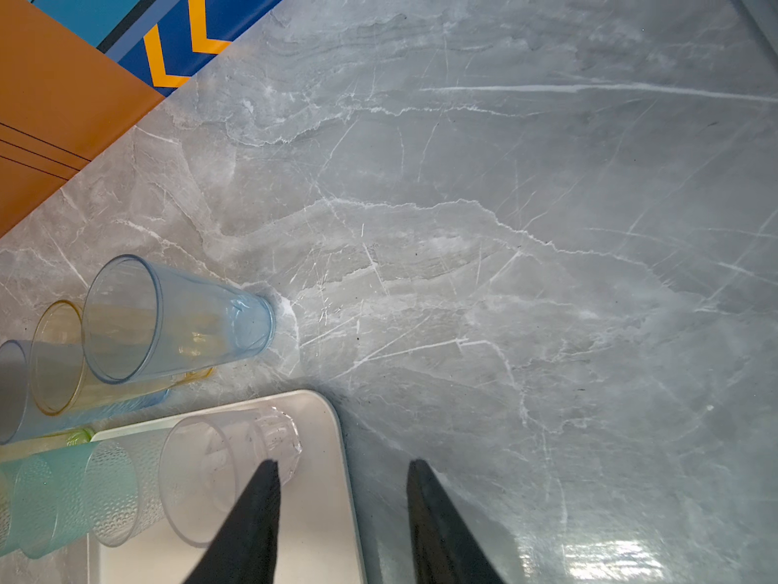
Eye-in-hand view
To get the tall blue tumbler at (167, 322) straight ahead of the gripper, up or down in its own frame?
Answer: Down.
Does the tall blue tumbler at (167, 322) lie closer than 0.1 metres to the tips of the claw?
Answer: Nope.
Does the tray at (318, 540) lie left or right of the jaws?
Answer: Left.
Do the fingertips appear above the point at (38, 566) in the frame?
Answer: Yep.
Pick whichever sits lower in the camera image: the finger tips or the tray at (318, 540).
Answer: The tray at (318, 540).
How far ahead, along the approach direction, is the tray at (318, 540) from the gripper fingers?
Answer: 10.5 centimetres.
